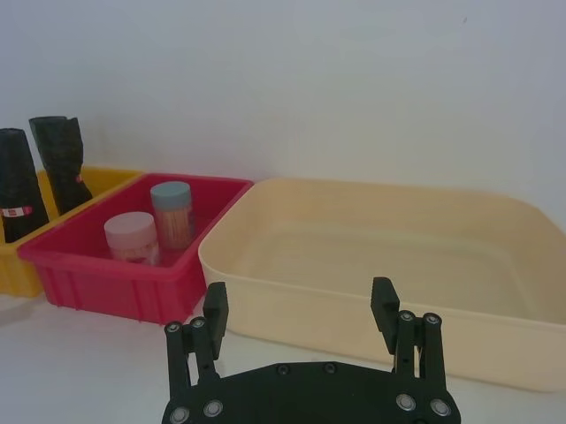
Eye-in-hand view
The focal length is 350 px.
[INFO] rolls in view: Y.
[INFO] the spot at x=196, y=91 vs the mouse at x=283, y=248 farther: Mouse not visible.
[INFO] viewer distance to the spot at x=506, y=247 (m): 0.447
